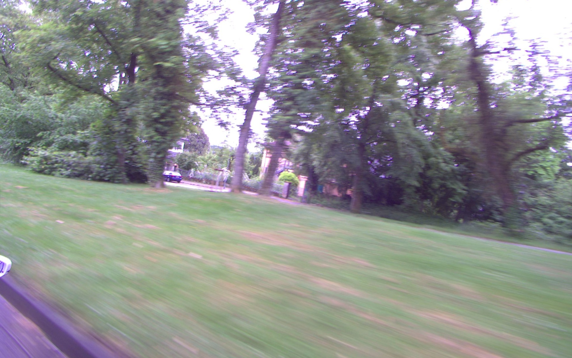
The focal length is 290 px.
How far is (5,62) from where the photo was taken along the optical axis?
28776 millimetres

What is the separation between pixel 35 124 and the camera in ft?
63.5

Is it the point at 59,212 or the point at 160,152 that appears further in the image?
the point at 160,152

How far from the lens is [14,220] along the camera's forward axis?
213 inches

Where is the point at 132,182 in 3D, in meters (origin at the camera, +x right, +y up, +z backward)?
(-9.62, 0.30, -18.24)

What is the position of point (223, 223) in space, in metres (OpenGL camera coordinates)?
(-1.51, -0.83, -6.97)

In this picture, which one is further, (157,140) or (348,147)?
(348,147)

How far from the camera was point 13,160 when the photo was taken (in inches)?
806

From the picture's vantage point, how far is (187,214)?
764 centimetres

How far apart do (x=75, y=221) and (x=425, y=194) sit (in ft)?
116

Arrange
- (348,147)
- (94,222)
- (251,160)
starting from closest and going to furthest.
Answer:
(94,222)
(348,147)
(251,160)

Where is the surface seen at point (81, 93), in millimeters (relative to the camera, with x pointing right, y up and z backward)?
(-11018, 4803, -15718)

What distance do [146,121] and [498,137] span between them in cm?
1689

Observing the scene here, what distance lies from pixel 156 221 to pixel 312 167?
24288 mm

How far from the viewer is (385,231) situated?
695 cm

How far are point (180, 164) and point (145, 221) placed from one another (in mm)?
43469

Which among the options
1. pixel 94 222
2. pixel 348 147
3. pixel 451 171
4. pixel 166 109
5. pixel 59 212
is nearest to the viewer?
pixel 94 222

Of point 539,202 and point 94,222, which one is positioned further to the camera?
point 539,202

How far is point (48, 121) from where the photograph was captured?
18.4 metres

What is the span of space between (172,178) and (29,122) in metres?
19.8

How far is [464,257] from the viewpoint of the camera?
5.25m

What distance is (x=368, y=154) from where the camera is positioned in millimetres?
24268

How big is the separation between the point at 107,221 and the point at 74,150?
14952 mm
